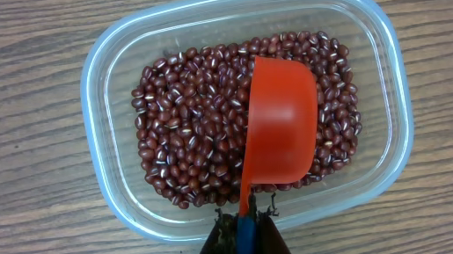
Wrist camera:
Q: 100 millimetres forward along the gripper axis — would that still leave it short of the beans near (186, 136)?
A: No.
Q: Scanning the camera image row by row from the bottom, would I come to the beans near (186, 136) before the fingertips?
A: No.
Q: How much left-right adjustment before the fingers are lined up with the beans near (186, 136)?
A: Left by 1.5 inches.
